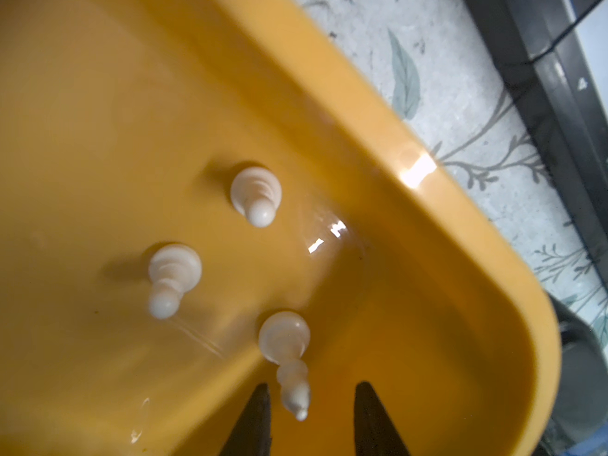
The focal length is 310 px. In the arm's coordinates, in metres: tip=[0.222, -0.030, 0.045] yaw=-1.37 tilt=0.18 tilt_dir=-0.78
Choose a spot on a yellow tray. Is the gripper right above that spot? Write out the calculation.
Yellow tray: at (80, 82)
Where the gripper would land: (299, 350)
Error right in the picture ≈ -0.056 m
Error up in the picture ≈ 0.084 m
Picture right, in the arm's axes = (cos(yaw), sin(yaw)) = (cos(-1.37), sin(-1.37)) = (0.199, -0.980)
Picture up, in the arm's axes = (-sin(yaw), cos(yaw)) = (0.980, 0.199)
Move = error right × picture right + error up × picture up = -0.056 × (0.199, -0.980) + 0.084 × (0.980, 0.199) = (0.071, 0.072) m
Target = tip + move = (0.222, -0.030) + (0.071, 0.072) = (0.293, 0.042) m
Length of the move = √(0.071² + 0.072²) = 0.101 m
Lined up (within 0.02 m)? 0.101 ≥ 0.02, so no
